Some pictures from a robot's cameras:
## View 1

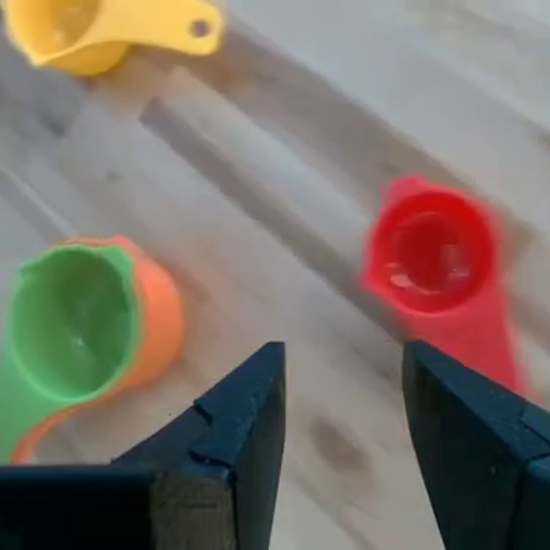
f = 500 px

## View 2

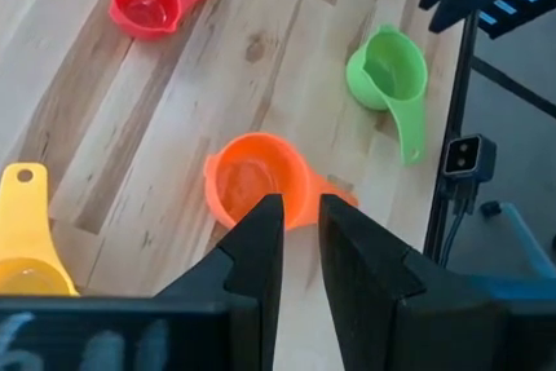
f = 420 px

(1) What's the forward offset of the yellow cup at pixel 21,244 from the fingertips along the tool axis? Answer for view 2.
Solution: 147 mm more.
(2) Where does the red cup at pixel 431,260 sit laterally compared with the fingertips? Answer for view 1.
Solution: Close to 54 mm to the right.
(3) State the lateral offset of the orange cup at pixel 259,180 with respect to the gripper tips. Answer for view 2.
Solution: That's 19 mm to the left.
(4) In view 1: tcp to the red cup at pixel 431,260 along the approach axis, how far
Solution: 144 mm in the pointing direction.
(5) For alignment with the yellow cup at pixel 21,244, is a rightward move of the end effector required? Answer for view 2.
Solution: nope
